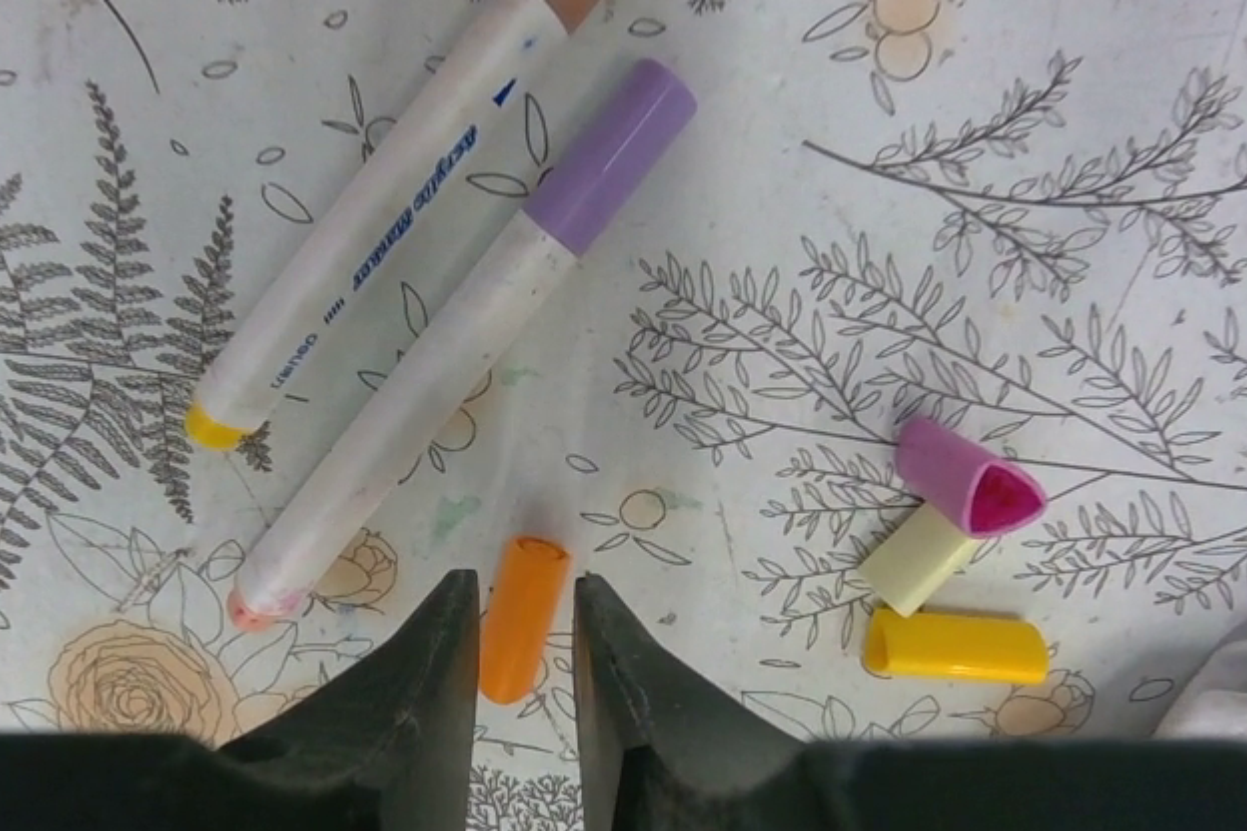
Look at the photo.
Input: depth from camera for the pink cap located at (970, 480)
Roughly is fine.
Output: Depth: 13 cm.
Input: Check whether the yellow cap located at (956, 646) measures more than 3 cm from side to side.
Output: no
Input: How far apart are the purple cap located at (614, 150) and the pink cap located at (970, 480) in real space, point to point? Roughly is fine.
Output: Estimated: 7 cm.
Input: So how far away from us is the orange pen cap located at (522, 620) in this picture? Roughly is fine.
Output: The camera is 16 cm from the orange pen cap located at (522, 620).
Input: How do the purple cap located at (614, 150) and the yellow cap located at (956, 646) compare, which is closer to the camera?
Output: The purple cap is in front.
